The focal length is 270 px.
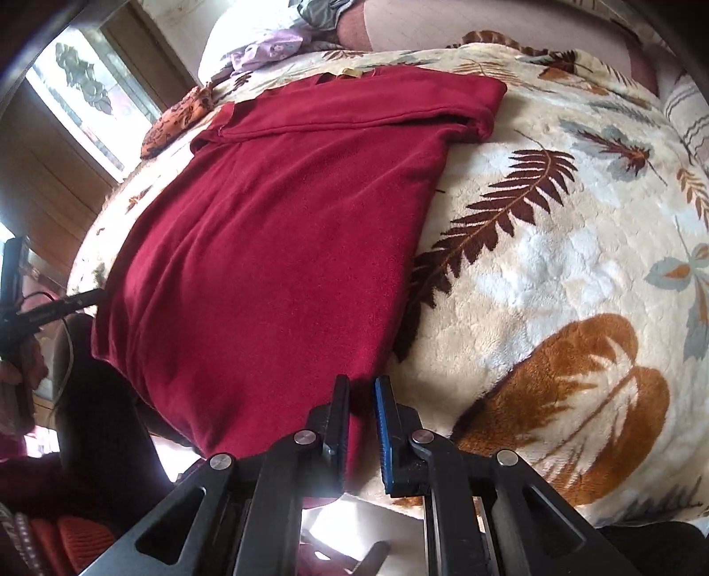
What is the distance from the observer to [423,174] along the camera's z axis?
166mm

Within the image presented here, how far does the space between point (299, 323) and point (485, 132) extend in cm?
21.9

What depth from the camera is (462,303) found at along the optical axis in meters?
0.134

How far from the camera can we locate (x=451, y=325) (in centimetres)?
13.1

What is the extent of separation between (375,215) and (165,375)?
18.2 centimetres

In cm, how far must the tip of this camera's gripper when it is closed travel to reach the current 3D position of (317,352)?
2.9

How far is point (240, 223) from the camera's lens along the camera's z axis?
0.645 ft

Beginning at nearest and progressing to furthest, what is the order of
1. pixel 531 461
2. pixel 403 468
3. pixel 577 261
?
pixel 403 468 → pixel 531 461 → pixel 577 261

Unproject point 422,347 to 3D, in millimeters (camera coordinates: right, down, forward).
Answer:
(33, 16, 132)

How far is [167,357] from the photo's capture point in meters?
0.164

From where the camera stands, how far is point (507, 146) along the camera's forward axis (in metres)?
0.181

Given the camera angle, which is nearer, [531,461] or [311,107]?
[531,461]

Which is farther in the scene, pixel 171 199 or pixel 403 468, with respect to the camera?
pixel 171 199

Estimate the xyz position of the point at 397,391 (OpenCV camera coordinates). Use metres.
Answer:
(0.020, 0.037, 0.129)

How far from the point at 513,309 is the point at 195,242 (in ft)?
0.801

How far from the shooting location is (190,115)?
443 mm

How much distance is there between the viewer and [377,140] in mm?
209

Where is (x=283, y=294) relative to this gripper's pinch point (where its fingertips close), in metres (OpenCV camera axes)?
(-0.044, -0.049, 0.029)

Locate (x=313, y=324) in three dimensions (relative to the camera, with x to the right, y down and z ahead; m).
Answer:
(-0.023, 0.005, 0.145)

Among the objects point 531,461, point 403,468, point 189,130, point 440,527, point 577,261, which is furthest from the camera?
point 189,130

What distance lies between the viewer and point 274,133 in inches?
10.48

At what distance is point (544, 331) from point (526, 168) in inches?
5.48

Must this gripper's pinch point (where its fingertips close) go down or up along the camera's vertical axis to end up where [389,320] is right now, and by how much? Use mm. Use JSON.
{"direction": "up", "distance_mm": 34}

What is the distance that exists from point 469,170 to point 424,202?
0.061m

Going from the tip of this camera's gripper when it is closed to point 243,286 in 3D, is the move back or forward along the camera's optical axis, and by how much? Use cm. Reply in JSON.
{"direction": "forward", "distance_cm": 4.0}

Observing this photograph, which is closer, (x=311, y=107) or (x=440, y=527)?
(x=440, y=527)
